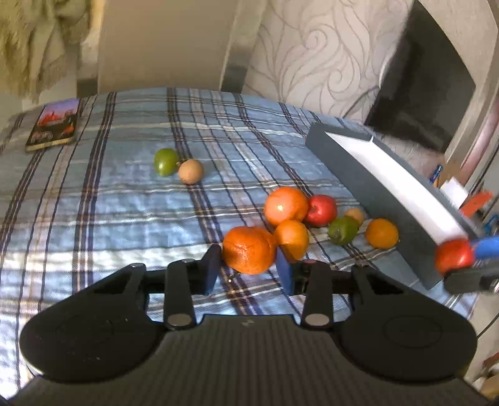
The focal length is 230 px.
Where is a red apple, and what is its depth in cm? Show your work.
Position in the image: (323, 210)
Endpoints: (318, 226), (325, 195)
Apparent size = sqrt((325 - 318)^2 + (226 - 195)^2) = 32 px
True size ≈ 3.0 cm
Distance = focal length * true size / apparent size = 230 * 3.0 / 32 = 21.6 cm
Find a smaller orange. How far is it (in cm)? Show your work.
Position in the image: (292, 234)
Endpoints: (279, 224), (307, 248)
Apparent size = sqrt((307 - 279)^2 + (248 - 224)^2) = 37 px
True size ≈ 2.8 cm
Distance = focal length * true size / apparent size = 230 * 2.8 / 37 = 17.4 cm
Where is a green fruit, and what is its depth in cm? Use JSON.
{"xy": [165, 158], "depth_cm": 21.7}
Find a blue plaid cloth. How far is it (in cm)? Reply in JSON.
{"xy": [87, 207], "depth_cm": 16.6}
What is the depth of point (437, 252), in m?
0.112
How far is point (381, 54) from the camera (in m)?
0.603
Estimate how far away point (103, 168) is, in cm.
20.8
